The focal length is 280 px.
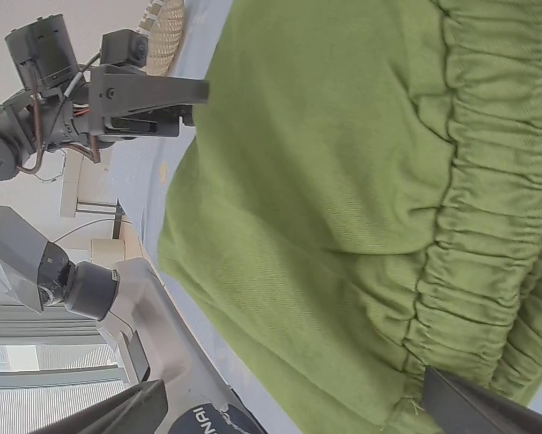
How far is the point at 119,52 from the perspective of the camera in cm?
20.4

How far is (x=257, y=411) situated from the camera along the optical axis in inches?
6.89

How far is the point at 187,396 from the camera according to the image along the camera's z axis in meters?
0.21

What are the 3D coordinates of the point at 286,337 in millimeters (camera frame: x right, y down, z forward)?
(6, 48, 106)

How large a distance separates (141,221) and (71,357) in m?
3.00

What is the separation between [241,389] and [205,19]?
1.566 ft

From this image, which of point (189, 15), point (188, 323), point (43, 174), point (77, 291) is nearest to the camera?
point (188, 323)

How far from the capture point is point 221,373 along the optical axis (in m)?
0.22

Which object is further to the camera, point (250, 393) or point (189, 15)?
point (189, 15)

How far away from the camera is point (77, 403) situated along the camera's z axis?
2.04m

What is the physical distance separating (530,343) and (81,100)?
322 millimetres

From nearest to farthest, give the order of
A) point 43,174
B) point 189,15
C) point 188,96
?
point 188,96 < point 189,15 < point 43,174

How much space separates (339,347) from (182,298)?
25.0 cm

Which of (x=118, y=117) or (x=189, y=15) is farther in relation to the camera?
(x=189, y=15)

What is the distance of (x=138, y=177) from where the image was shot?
21.54 inches

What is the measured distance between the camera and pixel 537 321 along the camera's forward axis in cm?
6.4

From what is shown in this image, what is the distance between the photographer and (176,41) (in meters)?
0.44

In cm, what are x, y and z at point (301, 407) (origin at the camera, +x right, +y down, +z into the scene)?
(1.3, 8.8, 11.0)

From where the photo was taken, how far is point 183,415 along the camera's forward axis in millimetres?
191

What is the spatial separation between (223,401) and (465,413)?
209 mm

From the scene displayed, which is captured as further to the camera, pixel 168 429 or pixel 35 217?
pixel 35 217

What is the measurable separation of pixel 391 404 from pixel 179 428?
0.18 metres

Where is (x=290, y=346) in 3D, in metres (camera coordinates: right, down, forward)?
(0.008, 0.052, 0.105)
